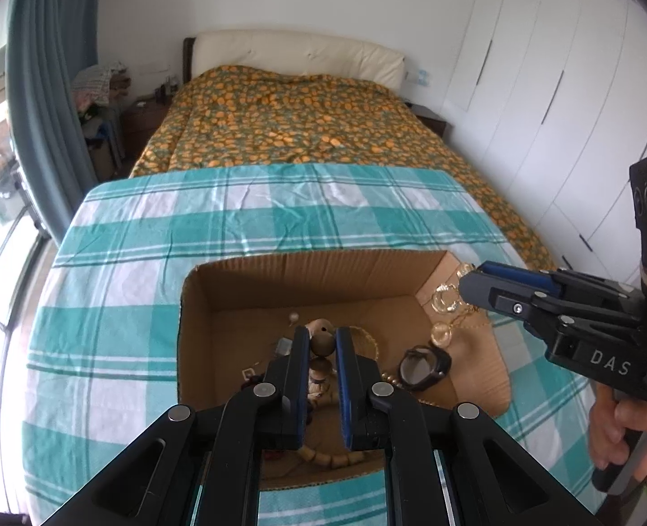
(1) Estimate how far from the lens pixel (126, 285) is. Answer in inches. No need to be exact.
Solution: 12
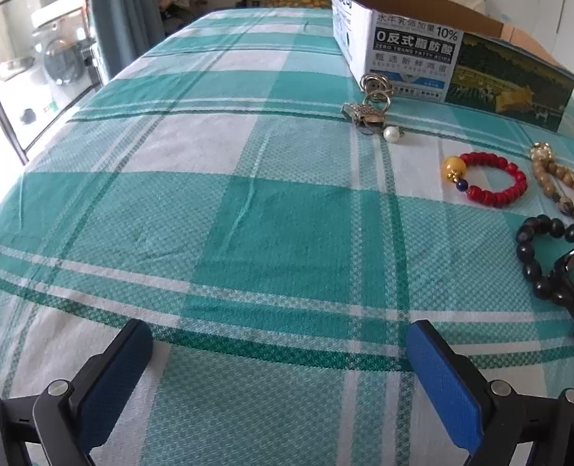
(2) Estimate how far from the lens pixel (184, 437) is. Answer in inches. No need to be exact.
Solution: 3
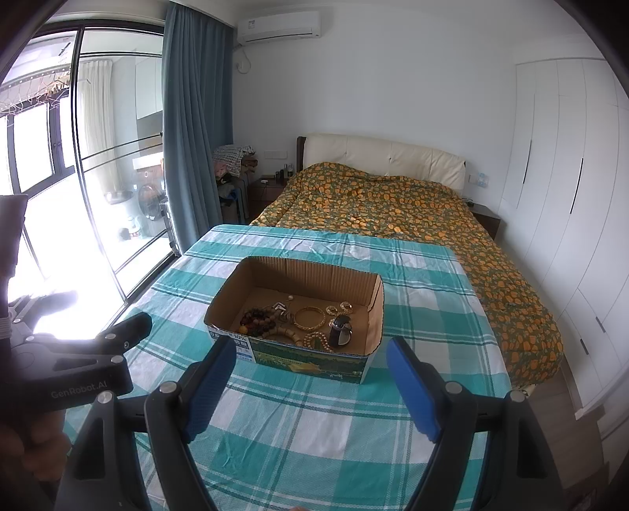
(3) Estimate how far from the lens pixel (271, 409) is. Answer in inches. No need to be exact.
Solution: 13
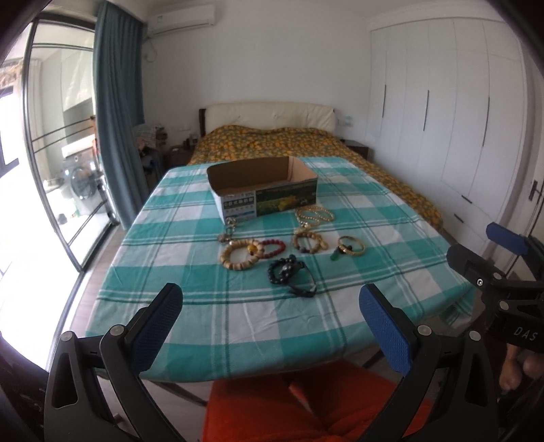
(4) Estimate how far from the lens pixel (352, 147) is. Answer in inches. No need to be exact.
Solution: 100
